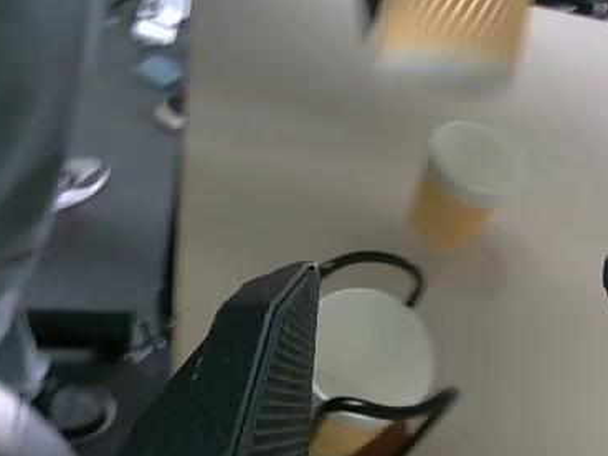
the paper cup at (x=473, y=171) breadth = 2 in
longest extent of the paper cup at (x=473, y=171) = 4 in
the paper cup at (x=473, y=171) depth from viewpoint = 19 in
